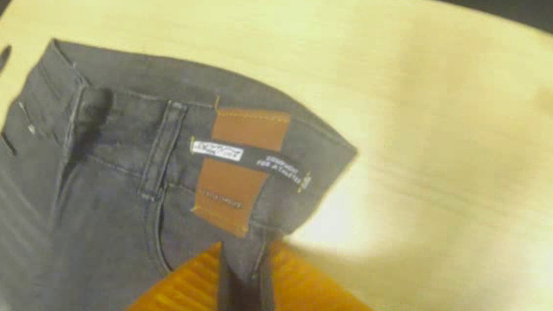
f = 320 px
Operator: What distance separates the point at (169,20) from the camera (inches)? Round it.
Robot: 9 inches.
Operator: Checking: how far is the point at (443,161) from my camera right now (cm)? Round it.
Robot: 15 centimeters.
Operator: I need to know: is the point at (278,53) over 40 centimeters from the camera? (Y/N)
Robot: N.
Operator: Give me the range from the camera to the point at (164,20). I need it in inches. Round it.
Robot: 9 inches.
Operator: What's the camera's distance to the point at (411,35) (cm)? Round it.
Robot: 16 centimeters.
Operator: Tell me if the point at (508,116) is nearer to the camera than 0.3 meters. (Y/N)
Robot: Y.
